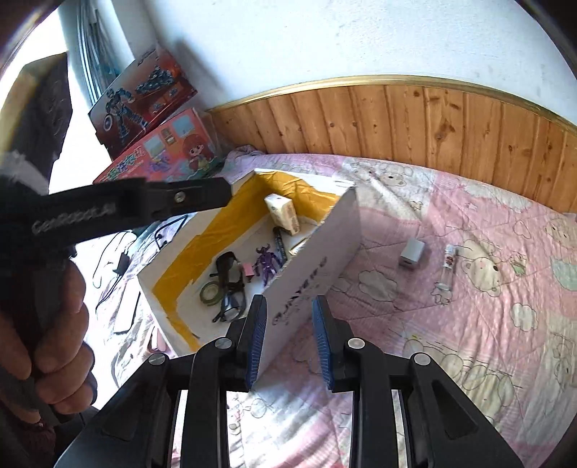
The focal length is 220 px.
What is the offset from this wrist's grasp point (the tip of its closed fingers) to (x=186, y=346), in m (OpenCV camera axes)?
(-0.123, 0.085, 0.095)

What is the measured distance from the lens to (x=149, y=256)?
55.7 centimetres

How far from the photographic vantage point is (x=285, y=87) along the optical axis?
0.516 metres

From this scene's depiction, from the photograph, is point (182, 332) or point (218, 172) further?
point (218, 172)

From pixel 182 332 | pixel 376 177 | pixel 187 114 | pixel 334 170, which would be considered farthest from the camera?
pixel 187 114

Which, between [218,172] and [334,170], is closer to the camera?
[334,170]

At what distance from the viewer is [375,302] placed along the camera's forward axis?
0.943 feet

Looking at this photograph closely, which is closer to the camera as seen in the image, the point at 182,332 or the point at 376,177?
the point at 182,332

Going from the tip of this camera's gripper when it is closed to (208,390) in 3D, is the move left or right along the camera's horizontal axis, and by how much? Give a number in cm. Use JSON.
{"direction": "left", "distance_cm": 2.6}

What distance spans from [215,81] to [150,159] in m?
0.372

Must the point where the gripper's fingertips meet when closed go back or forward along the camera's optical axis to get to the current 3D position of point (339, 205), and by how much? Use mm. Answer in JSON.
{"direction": "forward", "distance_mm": 142}

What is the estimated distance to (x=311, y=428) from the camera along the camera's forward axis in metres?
0.195

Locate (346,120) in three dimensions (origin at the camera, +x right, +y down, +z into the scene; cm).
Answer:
(15.1, -32.0, 49.7)

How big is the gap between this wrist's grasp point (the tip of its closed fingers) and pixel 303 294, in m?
0.137

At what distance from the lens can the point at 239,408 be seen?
23.4 centimetres

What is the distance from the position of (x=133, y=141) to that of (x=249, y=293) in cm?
75.9

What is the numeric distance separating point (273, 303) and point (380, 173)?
42.8cm

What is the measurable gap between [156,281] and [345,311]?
1.022 ft

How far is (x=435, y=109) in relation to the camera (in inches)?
13.12

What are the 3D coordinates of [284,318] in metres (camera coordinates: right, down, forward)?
(-0.005, 0.087, 0.249)

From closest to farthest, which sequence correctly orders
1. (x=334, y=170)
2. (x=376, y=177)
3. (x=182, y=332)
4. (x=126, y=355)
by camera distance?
(x=182, y=332)
(x=126, y=355)
(x=376, y=177)
(x=334, y=170)

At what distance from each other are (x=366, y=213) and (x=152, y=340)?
0.477 m

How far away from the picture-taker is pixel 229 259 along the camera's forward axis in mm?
401

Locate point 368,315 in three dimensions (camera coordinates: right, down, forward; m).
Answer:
(0.108, 0.098, 0.278)

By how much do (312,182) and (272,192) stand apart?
11.8cm

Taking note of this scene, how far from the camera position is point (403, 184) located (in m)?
0.435

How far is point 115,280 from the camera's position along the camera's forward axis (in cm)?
53.4
